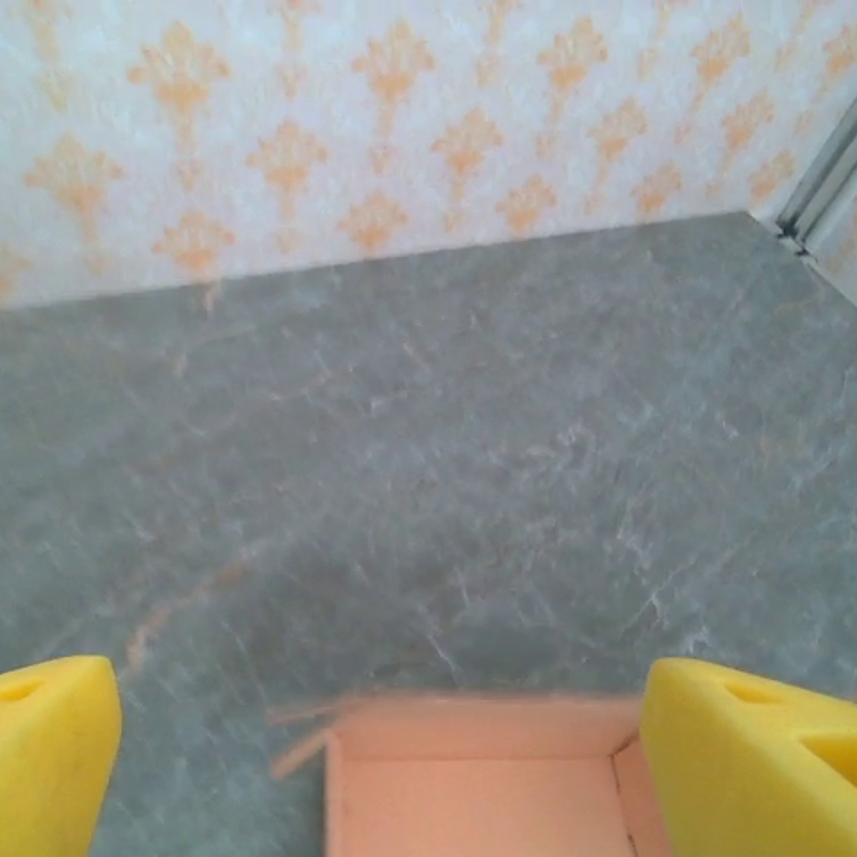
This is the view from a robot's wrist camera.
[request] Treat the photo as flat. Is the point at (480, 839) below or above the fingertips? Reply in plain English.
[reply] In the photo, the point at (480, 839) is below the fingertips.
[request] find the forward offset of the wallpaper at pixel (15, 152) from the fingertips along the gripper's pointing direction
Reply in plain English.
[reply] The wallpaper at pixel (15, 152) lies ahead of the gripper tips, along the gripper axis, by 385 millimetres.
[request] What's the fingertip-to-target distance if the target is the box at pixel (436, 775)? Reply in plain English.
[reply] Measured from the fingertips, the box at pixel (436, 775) is 284 millimetres away.
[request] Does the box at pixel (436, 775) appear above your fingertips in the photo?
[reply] No.
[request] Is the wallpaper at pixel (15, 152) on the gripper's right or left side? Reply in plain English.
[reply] With the gripper as reference, the wallpaper at pixel (15, 152) sits to the left.
